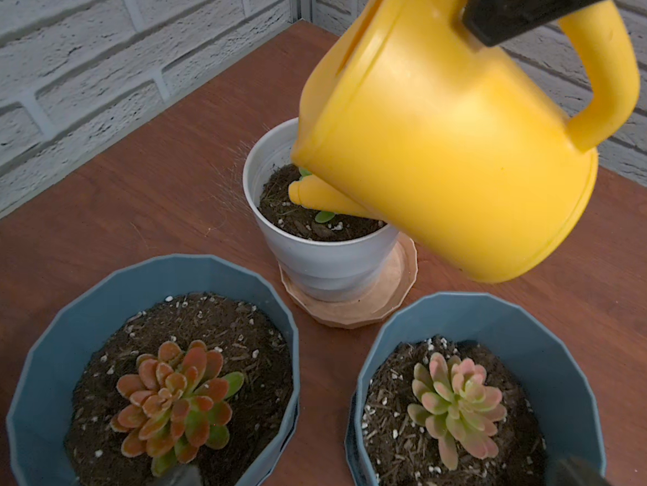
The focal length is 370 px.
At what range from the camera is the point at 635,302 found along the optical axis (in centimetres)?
36.6

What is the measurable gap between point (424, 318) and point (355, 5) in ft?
1.853

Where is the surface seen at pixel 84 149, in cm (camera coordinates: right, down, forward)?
(-28.2, -10.3, 50.6)

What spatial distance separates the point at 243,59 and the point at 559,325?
1.773 feet

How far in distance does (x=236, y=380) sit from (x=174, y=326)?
61 mm

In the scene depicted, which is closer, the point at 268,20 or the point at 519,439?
the point at 519,439

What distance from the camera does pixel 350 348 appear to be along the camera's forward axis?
343 millimetres

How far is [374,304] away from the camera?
0.361 m

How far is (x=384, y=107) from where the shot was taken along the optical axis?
134mm

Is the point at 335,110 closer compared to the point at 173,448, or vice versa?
the point at 335,110

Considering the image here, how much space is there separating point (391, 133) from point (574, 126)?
8.2cm

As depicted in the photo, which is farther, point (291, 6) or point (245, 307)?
point (291, 6)

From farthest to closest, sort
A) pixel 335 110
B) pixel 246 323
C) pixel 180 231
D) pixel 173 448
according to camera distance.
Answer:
pixel 180 231 → pixel 246 323 → pixel 173 448 → pixel 335 110

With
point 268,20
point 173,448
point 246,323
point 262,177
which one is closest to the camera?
point 173,448

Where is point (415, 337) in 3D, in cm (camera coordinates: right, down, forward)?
(6.8, 6.5, 26.2)

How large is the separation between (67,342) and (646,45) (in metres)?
0.634

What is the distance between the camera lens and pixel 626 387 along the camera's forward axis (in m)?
0.317

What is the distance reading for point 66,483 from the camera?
21.0 cm

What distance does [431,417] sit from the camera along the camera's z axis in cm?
22.5

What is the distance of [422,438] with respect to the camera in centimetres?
23.1

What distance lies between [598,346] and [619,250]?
134mm

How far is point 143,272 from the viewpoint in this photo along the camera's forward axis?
264mm

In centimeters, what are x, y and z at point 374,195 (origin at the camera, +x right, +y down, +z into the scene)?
(2.2, -1.8, 15.7)
